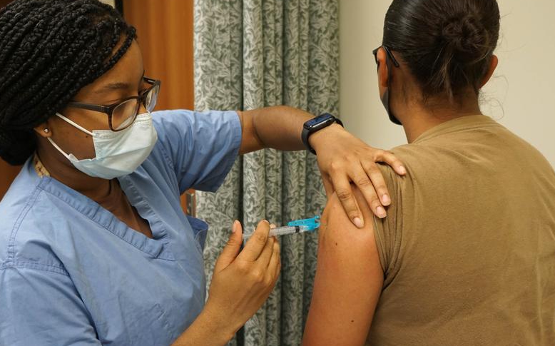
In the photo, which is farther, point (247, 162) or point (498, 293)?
point (247, 162)

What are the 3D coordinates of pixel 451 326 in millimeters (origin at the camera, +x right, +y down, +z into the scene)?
(308, 272, 859)

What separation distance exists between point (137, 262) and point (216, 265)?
18 centimetres

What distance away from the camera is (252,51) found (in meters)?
1.84

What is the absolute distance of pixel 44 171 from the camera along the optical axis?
3.36ft

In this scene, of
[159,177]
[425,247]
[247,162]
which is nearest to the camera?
[425,247]

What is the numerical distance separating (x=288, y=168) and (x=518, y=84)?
0.92 metres

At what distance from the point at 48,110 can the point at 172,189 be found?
0.45 meters

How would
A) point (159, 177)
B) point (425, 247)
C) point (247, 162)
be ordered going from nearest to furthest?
1. point (425, 247)
2. point (159, 177)
3. point (247, 162)

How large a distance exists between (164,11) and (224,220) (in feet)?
3.54

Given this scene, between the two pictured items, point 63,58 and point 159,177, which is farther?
point 159,177

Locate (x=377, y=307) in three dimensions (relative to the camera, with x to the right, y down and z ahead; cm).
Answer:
(19, 25, 91)

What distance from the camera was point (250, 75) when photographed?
73.3 inches

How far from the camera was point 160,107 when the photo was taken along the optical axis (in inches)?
96.3

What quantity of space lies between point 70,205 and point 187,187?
1.49 feet

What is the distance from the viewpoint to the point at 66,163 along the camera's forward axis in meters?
1.02

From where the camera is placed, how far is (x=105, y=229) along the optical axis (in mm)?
1029

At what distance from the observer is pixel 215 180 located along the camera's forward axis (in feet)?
4.70

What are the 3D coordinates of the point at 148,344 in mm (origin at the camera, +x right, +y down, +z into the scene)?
(-264, 352, 988)

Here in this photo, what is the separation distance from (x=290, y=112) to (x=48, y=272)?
76 cm

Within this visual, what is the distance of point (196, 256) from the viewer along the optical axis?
1.19m

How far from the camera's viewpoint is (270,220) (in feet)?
6.59

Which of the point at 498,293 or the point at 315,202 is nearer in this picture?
the point at 498,293
